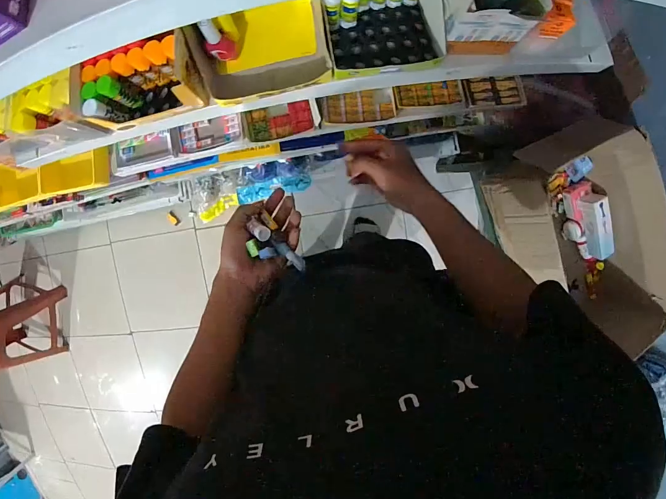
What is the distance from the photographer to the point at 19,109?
31.2cm

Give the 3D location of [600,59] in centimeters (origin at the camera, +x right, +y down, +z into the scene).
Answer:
(40.2, -26.3, 40.8)

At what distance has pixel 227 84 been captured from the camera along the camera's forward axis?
40.8cm

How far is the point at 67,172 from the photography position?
691mm

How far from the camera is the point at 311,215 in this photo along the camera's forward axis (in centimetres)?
138.8

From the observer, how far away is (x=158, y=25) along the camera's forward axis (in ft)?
0.581

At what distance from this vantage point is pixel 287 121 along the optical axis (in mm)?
684

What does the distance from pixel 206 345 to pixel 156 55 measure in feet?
1.145

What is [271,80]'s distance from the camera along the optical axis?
1.320 ft

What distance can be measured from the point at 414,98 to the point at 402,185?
0.274 meters

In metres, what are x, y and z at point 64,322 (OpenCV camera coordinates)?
(-1.264, 0.381, 1.473)

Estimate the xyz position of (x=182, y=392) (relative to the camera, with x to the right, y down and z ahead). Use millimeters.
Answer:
(-184, 183, 430)

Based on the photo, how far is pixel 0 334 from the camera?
1.373 metres

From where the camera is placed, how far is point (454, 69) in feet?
1.367
